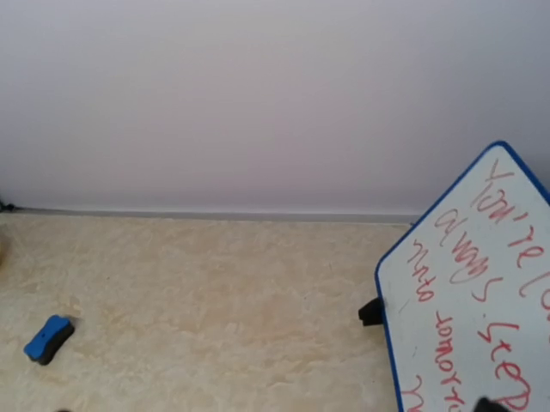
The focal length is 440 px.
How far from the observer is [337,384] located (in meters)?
0.420

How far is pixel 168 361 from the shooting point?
19.21 inches

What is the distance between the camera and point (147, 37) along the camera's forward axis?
1.904 feet

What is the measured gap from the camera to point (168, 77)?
2.009ft

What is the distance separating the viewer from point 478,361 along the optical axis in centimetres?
31.1

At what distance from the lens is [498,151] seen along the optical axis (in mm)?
392

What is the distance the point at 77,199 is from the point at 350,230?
0.557 m

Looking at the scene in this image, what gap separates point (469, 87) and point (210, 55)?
0.337 m

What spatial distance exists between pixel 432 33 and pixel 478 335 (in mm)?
336

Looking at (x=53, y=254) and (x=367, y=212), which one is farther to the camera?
(x=53, y=254)

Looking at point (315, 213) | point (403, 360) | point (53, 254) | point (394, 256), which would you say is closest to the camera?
point (403, 360)

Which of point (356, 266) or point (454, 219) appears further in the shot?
point (356, 266)

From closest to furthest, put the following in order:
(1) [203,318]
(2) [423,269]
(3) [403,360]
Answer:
(3) [403,360] → (2) [423,269] → (1) [203,318]

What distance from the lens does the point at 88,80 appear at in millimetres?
656

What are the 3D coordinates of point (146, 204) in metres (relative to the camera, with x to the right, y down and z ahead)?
(-0.228, -0.003, 0.789)

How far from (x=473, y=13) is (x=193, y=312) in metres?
0.490

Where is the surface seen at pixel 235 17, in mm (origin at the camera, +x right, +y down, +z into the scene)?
(-44, -240, 529)

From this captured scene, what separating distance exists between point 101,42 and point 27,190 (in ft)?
1.455

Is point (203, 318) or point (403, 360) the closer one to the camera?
point (403, 360)

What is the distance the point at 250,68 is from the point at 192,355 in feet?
1.215

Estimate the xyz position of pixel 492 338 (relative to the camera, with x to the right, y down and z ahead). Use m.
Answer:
(0.171, 0.102, 0.309)

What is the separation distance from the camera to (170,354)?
19.53 inches

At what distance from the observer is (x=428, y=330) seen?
37.9cm
